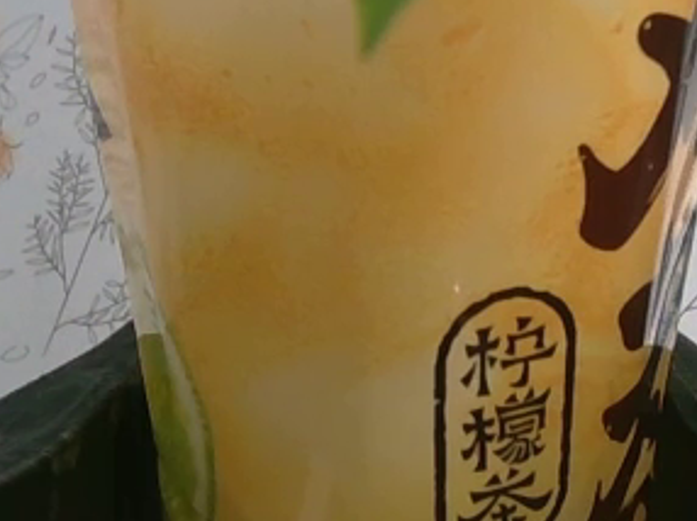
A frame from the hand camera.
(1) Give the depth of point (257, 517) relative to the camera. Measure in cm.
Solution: 8.5 cm
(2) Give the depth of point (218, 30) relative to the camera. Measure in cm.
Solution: 6.3 cm
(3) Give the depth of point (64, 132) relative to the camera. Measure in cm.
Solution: 37.3 cm
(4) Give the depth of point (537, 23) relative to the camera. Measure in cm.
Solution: 5.9 cm
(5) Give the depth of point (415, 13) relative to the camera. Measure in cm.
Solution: 5.9 cm
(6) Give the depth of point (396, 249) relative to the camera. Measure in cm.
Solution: 6.7 cm
